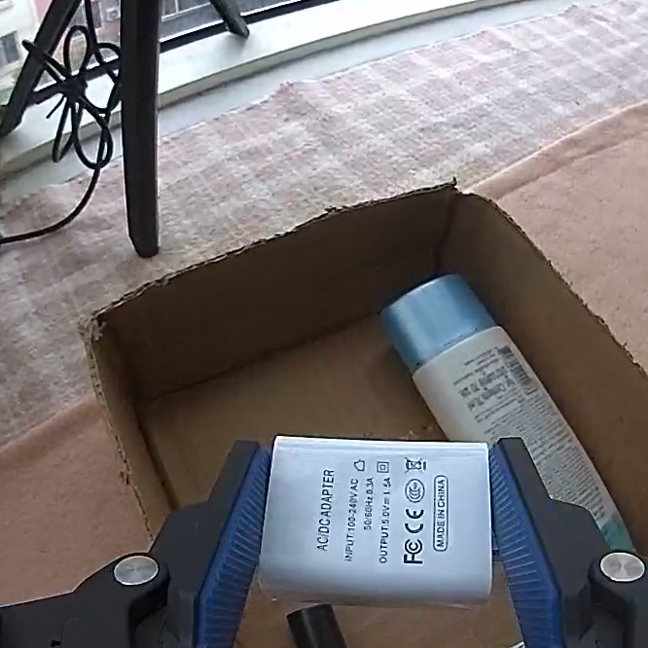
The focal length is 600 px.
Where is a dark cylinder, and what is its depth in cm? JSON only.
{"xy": [318, 639], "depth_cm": 16.5}
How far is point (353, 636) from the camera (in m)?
0.179
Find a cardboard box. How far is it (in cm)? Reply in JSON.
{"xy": [264, 341], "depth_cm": 23.3}
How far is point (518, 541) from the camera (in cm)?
9.3
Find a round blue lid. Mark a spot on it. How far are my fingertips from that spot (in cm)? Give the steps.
Where the fingertips would meet: at (379, 459), depth ≈ 13.1 cm
Round blue lid: at (437, 314), depth ≈ 22.1 cm
Forward = object depth - fingertip depth = 22.1 - 13.1 = 9.0 cm
Right of the fingertips ≈ 2.1 cm
Down from the fingertips ≈ -3.0 cm
Total distance = sqrt(forward^2 + right^2 + down^2) = sqrt(9.0^2 + 2.1^2 + (-3.0)^2) = 9.7 cm
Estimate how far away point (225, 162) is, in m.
0.318
